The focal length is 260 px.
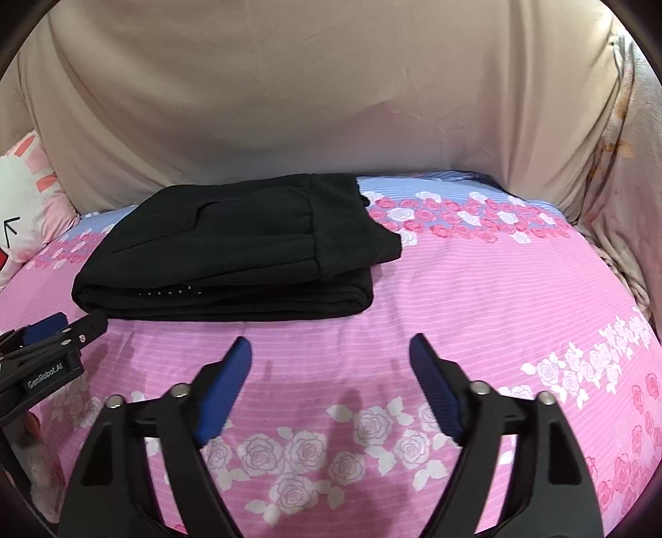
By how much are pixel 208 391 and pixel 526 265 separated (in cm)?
32.9

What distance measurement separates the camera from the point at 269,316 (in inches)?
7.53

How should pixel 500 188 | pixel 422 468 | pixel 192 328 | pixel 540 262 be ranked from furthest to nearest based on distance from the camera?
pixel 500 188
pixel 540 262
pixel 192 328
pixel 422 468

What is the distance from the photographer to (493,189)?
0.40 m

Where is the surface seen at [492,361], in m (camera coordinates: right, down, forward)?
(0.122, 0.069, 0.152)

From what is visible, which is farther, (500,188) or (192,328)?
(500,188)

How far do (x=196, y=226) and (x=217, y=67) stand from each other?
0.784 feet

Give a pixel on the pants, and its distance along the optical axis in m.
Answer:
(236,248), 0.165 m

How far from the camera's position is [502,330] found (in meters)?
0.17

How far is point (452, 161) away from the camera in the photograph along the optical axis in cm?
41.0

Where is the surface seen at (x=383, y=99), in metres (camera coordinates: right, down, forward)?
(0.075, -0.234, 0.289)

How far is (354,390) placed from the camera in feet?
0.48

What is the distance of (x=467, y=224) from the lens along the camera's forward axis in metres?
0.31

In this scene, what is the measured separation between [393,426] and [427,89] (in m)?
0.40

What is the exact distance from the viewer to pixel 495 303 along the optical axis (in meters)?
0.20

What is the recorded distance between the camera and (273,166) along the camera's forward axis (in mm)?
384

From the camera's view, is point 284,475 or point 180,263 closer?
point 284,475

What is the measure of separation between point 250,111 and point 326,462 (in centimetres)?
38.7
